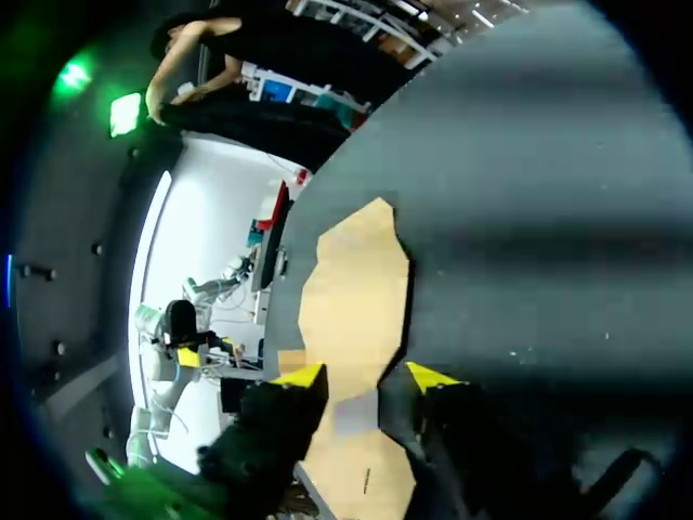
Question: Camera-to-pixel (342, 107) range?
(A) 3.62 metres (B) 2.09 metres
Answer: (B)

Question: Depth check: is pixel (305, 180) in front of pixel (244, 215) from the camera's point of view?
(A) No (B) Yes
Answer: (A)

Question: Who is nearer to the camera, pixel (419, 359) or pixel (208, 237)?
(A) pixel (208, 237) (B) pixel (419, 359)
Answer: (B)

